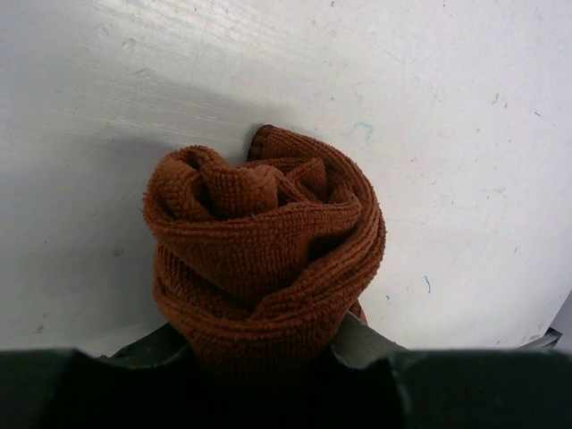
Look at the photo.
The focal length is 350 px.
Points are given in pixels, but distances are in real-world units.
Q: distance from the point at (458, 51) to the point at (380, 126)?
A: Approx. 2.3 inches.
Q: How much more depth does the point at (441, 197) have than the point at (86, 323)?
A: Approx. 3.7 inches.
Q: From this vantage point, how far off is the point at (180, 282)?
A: Approx. 3.4 inches.
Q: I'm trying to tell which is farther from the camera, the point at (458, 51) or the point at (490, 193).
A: The point at (490, 193).
